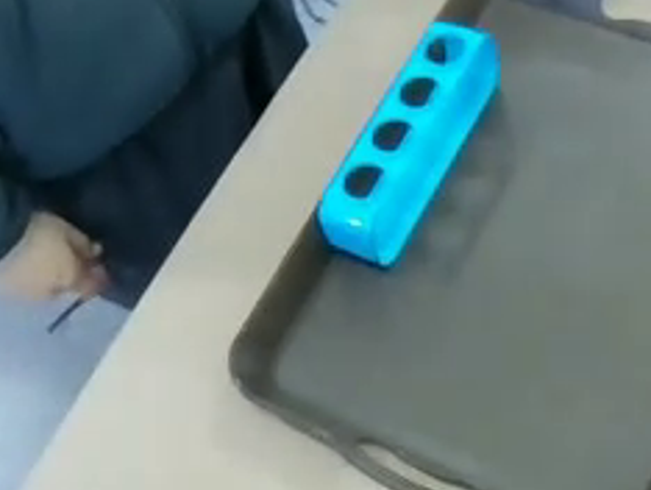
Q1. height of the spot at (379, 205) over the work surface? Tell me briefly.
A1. Its height is 5.8 centimetres.

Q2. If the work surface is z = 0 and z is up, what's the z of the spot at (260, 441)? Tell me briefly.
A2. It's 0.0 centimetres up.

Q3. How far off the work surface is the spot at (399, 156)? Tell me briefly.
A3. It's 6.1 centimetres up.

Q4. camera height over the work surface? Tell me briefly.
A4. It's 59.1 centimetres up.

